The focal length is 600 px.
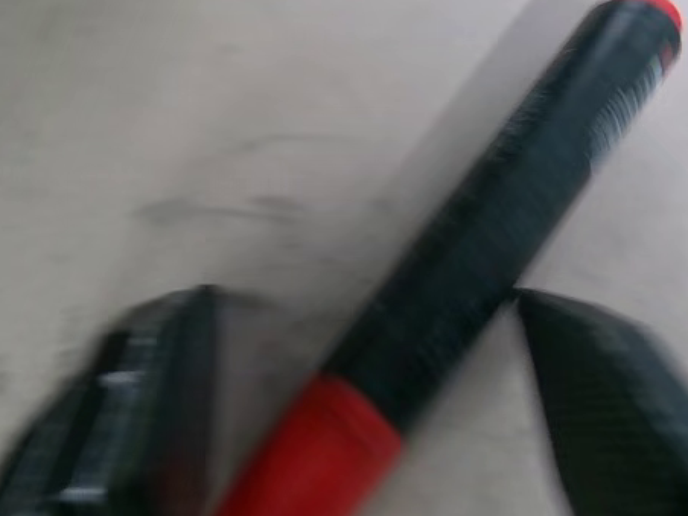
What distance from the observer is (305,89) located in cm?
11.3

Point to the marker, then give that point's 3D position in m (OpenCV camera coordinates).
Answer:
[455,296], at (0.017, 0.006, 0.095)

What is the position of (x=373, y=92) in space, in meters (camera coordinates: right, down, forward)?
(0.006, -0.032, 0.115)

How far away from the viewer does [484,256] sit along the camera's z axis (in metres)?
0.10

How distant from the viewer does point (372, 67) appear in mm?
116

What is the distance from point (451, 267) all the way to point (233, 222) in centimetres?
3.7

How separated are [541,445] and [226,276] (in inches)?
2.30

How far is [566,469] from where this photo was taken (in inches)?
3.22

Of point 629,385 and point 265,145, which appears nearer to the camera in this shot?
point 629,385

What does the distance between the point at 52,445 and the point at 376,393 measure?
45mm

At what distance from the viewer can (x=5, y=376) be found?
0.294 feet

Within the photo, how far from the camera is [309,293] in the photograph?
0.10m

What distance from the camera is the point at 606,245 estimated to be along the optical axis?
0.11 metres

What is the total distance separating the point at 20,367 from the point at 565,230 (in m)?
0.10

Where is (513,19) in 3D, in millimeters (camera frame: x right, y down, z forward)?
(35, -49, 125)

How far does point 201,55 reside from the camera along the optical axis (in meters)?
0.11
